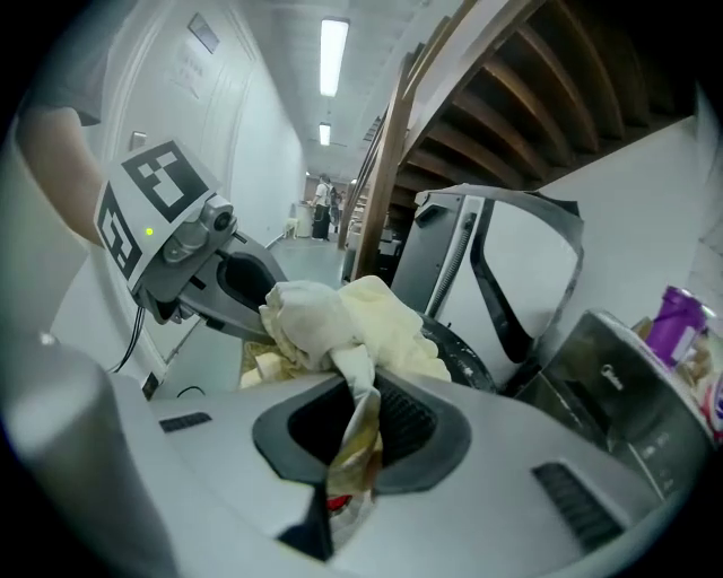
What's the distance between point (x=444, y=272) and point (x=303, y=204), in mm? I'd say 3899mm.
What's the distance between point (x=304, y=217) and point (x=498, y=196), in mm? I'd say 3994mm.
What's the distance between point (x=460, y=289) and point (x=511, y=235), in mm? I'd say 228mm.
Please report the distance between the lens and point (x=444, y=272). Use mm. The camera is 575mm from point (x=444, y=272).
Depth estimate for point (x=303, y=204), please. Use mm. Looks like 3535mm.
